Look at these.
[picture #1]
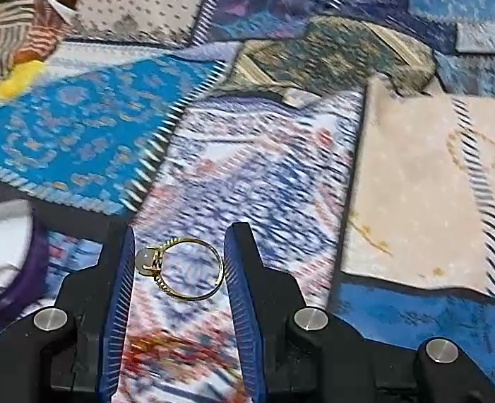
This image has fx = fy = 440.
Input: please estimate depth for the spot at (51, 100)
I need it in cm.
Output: 41.7 centimetres
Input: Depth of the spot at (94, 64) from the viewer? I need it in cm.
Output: 60.9 centimetres
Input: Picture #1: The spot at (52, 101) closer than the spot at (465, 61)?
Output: Yes
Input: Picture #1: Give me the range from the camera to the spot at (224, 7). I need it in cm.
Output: 64.2 centimetres
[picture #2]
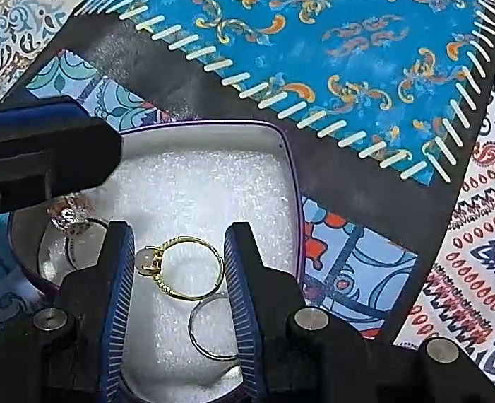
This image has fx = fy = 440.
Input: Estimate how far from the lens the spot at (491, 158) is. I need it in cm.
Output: 18.0 centimetres
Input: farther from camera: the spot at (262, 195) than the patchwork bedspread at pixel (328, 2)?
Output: No
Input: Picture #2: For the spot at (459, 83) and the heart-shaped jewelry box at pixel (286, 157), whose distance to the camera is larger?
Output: The spot at (459, 83)
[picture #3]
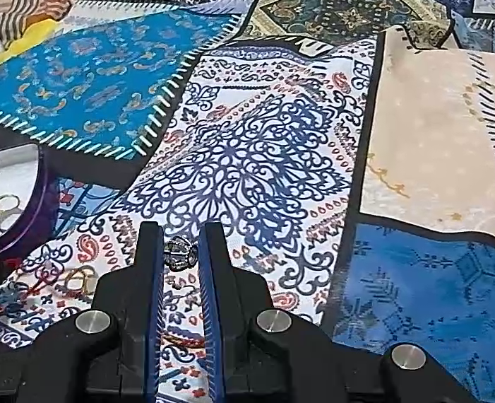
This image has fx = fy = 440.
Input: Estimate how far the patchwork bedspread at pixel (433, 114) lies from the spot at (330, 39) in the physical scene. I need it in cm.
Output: 15.8 centimetres
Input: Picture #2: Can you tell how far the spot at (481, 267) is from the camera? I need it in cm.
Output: 14.5 centimetres
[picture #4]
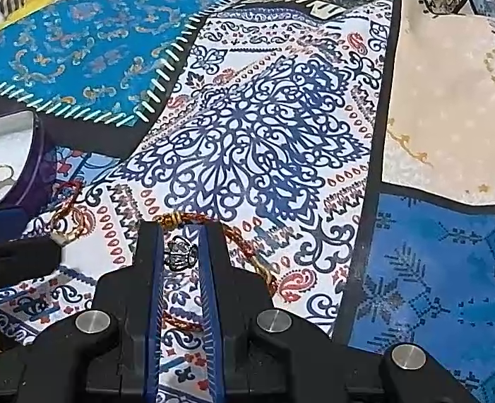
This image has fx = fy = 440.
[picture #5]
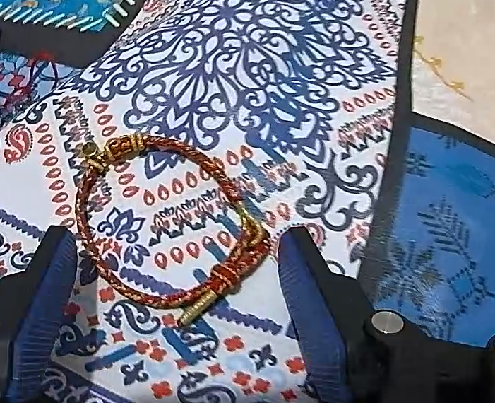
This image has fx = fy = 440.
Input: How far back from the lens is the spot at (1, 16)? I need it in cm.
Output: 24.6 centimetres
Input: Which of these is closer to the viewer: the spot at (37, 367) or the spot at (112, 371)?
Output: The spot at (37, 367)
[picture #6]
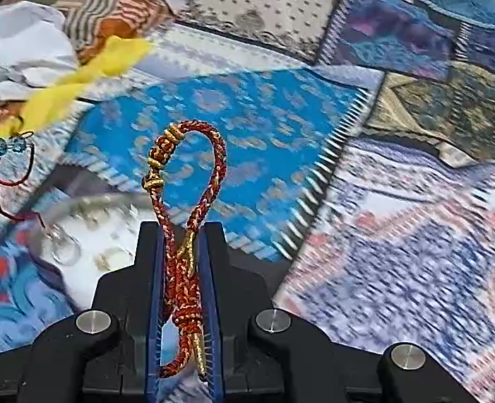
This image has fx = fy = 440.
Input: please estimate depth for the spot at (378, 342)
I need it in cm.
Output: 22.6 centimetres
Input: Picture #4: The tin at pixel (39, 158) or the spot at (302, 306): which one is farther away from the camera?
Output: The tin at pixel (39, 158)
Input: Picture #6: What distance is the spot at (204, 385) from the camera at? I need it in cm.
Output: 21.7 centimetres
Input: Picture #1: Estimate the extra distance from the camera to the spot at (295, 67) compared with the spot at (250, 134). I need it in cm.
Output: 10.3 centimetres
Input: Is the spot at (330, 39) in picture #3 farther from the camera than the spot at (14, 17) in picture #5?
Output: Yes
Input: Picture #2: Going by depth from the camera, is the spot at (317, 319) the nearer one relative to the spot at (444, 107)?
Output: Yes
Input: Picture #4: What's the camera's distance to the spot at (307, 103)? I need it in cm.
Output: 23.8 centimetres
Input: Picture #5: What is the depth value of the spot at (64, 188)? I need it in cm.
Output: 14.3 centimetres
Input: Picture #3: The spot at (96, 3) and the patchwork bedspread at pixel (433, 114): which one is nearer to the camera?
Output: The patchwork bedspread at pixel (433, 114)
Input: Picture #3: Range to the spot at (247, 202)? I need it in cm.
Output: 24.0 centimetres
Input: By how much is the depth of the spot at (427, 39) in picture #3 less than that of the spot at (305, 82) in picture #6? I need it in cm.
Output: 7.6 centimetres
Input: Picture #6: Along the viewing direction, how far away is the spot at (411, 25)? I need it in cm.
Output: 60.7 centimetres
